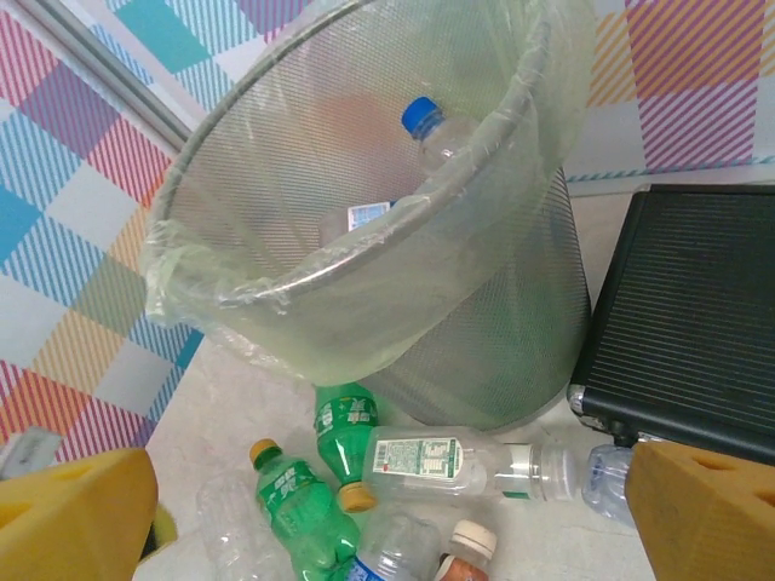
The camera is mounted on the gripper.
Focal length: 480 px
Were the photo reflected across its horizontal midline, where would the bin near [509, 328] end up, right or left?
right
If the labelled bottle near [448, 465] slid a bit leftward in the camera's view, would the room between it and the gripper become smaller or larger?
smaller
Would a small pan to the right move the bin near [509, 328] closer to the edge of the picture?
no
